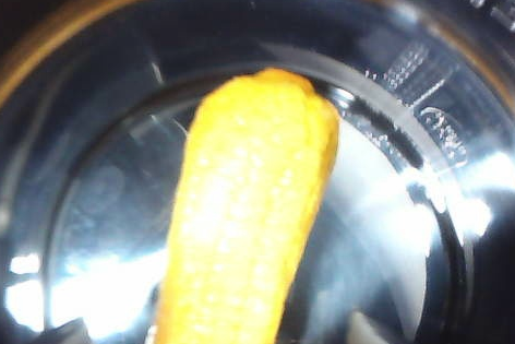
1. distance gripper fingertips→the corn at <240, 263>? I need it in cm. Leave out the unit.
2.8
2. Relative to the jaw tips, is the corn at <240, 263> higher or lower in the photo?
higher
